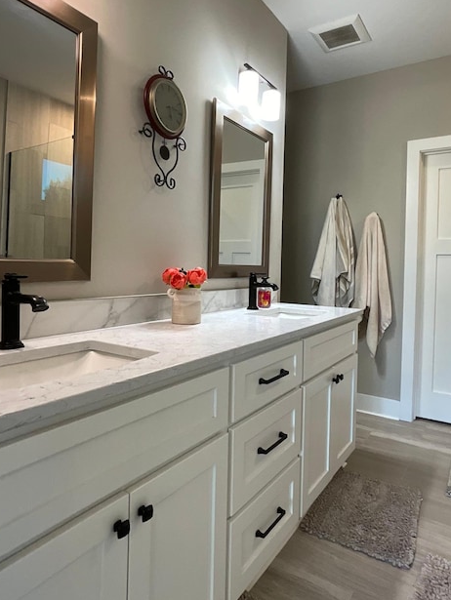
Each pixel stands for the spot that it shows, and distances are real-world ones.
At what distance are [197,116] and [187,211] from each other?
0.45 metres

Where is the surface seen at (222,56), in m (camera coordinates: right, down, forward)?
(-0.02, -1.24, 1.91)

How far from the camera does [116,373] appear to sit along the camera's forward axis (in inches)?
33.0

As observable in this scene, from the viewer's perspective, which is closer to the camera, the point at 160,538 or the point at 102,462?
the point at 102,462

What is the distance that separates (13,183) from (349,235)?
252cm

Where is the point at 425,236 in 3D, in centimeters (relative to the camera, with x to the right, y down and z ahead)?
(151, -49, 292)

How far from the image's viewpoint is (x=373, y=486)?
6.79 feet

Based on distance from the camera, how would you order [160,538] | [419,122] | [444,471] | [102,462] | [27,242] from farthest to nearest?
1. [419,122]
2. [444,471]
3. [27,242]
4. [160,538]
5. [102,462]

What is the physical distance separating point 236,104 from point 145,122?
721mm

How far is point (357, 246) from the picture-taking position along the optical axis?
3.10m

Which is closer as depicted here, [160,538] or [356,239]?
[160,538]

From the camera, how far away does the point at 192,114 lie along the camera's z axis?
176 centimetres

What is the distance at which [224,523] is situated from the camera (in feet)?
3.78

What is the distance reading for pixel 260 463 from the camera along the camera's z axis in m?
1.31

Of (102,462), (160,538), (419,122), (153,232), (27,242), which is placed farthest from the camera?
(419,122)

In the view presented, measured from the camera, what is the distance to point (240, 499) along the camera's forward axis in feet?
4.00

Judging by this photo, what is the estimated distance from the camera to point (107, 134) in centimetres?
139

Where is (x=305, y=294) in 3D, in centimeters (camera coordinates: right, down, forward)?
(68, -6, 337)

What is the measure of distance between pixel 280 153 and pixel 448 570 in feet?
7.25

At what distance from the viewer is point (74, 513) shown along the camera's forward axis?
737mm

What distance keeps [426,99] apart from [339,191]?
90cm

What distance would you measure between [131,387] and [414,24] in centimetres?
283

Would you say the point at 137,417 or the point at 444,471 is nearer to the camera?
the point at 137,417
